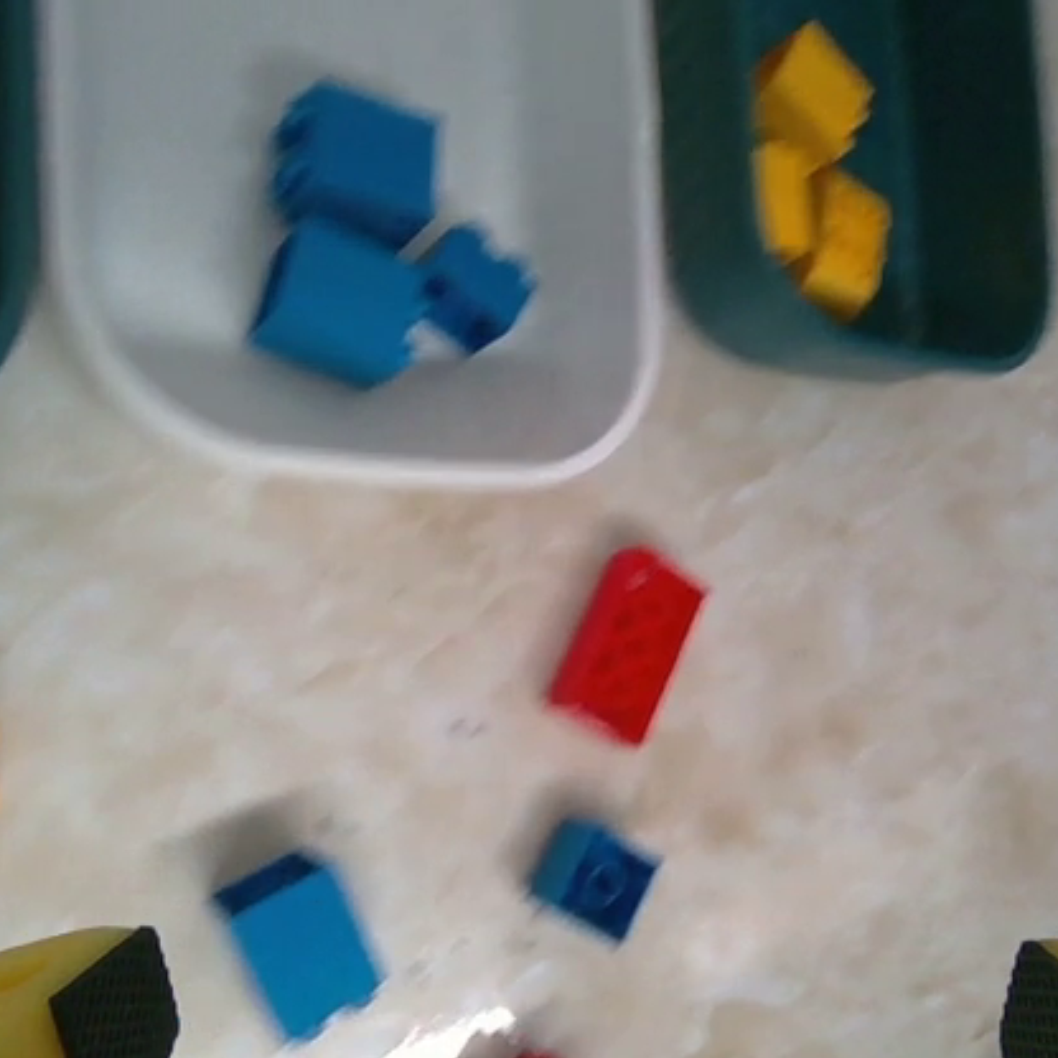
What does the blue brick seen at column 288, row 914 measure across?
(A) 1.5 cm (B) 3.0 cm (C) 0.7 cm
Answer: (B)
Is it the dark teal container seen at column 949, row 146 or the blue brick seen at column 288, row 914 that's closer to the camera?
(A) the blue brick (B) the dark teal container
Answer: (A)
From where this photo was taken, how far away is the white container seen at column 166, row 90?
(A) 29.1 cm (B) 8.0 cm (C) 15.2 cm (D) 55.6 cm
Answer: (A)
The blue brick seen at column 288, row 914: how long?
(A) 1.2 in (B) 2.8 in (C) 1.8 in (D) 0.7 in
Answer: (C)
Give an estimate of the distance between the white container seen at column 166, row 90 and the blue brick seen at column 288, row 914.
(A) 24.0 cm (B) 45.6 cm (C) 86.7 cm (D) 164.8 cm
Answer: (A)
